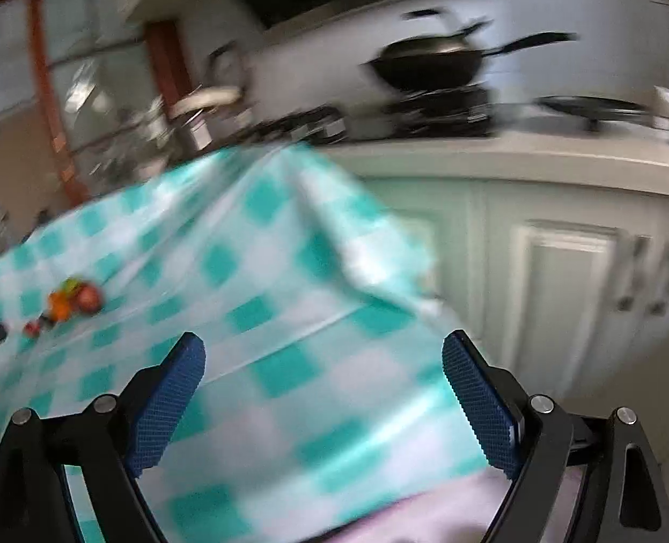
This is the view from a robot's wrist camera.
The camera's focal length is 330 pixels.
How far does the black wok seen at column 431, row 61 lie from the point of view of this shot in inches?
21 in
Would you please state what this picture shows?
The picture shows a robotic gripper in front of a teal and white checkered cloth in a kitchen with a pan on the stove.
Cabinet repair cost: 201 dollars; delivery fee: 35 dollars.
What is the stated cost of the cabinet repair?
201 dollars
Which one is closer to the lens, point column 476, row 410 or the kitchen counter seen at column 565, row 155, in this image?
Point column 476, row 410
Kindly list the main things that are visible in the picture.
Checkered cloth, fruit-like objects, dark pans, stove, counter, cabinets, gripper fingers
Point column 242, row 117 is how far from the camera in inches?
46 in
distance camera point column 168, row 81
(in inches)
56 in
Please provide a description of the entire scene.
The photograph shows a kitchen in which a teal and white checkered cloth is draped in the foreground, with a small group of colorful, fruit-like objects resting on it at the left. Behind it, a pale counter with light cabinets below holds a dark pan on a stove. Two black gripper fingers with textured blue pads extend into view from the lower edge.
